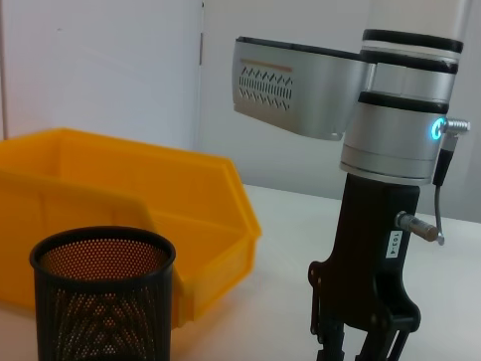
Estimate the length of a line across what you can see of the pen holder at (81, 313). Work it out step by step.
Actual size: about 7.5 cm
Edge pixels: (37, 332), (170, 332)
Size in the image = 170 - 37 = 133 px
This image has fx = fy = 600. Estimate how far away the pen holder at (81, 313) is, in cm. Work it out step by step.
Depth = focal length * actual size / size in the image = 600 * 7.5 / 133 = 33.8 cm
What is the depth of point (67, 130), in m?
0.567
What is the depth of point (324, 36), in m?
0.801
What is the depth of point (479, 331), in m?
0.518
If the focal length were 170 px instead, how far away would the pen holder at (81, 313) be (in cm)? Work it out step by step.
Depth = focal length * actual size / size in the image = 170 * 7.5 / 133 = 9.6 cm
